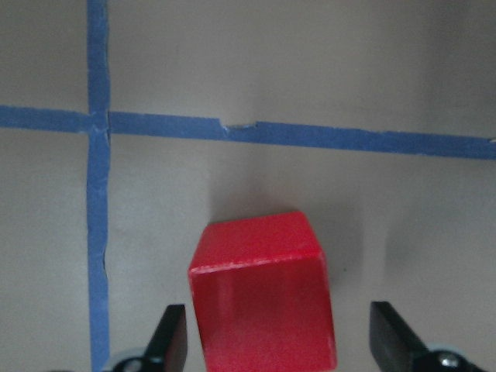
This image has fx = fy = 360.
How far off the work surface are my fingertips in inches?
0.9 inches.

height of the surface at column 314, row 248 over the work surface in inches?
1.8 inches.

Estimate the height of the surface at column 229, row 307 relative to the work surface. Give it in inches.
2.0 inches.

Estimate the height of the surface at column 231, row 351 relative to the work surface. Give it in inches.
2.0 inches.

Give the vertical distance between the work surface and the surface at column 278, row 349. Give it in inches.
2.0 inches.

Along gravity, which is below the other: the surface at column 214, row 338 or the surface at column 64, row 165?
The surface at column 64, row 165.

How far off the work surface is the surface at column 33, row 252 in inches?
0.0 inches.

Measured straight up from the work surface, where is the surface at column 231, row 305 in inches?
2.0 inches.

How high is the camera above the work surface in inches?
6.5 inches.

